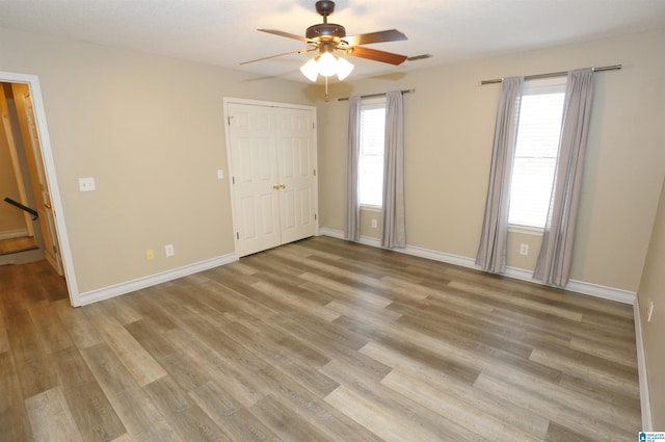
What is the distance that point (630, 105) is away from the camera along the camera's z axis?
9.63ft

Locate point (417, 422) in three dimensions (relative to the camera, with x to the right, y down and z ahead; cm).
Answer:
(49, 118, 184)

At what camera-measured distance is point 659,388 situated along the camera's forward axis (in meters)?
1.70

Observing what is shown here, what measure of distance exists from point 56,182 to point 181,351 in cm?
201

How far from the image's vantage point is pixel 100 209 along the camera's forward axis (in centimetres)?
326

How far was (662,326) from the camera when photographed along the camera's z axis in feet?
6.27

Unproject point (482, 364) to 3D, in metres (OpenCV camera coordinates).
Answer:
(1.11, 1.06, 2.33)

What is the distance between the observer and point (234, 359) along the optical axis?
2414 mm

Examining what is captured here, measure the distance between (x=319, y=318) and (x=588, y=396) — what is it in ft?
6.59

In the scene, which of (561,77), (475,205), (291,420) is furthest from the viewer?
(475,205)

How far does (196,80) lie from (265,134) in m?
1.14

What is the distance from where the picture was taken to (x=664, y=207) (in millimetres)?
2578

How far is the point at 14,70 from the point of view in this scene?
266cm

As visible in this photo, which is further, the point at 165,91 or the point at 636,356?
the point at 165,91

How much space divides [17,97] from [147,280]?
2.73 metres

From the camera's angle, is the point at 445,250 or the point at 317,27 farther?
the point at 445,250

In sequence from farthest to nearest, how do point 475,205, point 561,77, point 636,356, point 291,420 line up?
point 475,205 → point 561,77 → point 636,356 → point 291,420

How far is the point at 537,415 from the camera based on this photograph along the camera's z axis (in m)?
1.88

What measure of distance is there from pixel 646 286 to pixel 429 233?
2.23m

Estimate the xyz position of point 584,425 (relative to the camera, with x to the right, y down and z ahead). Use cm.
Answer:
(144, 117, 181)

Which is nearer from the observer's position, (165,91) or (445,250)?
(165,91)

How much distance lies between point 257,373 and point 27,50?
3313mm

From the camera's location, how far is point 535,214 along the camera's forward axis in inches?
141
